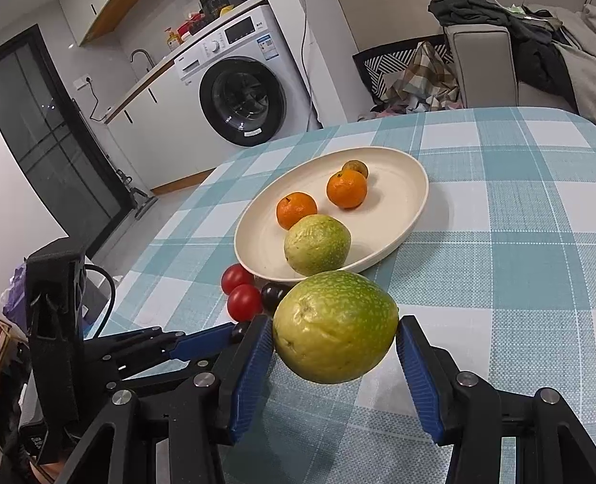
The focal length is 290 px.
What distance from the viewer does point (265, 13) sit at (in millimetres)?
890

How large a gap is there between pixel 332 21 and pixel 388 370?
141.3 centimetres

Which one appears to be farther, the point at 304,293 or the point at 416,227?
the point at 416,227

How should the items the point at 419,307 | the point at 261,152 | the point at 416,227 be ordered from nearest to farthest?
1. the point at 419,307
2. the point at 416,227
3. the point at 261,152

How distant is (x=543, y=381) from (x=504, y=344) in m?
0.035

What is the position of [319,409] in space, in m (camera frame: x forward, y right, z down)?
(0.155, 0.010, 0.100)

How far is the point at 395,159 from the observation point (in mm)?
281

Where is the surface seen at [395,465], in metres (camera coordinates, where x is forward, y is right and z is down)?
(0.112, 0.046, 0.115)

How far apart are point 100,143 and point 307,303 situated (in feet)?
7.800

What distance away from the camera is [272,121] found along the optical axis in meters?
1.201

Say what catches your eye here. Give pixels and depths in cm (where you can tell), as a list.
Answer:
- green-yellow speckled round fruit (335, 326): 9.6 cm
- plate (409, 208)
- tomatoes (245, 302): 22.1 cm

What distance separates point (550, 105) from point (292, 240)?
91.8 centimetres

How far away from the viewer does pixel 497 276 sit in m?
0.162

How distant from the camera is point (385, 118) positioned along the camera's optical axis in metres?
0.429

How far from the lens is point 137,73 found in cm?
179.0

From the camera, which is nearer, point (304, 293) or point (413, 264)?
point (304, 293)

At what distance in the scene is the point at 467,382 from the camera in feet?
0.213

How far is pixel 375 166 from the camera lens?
305 mm
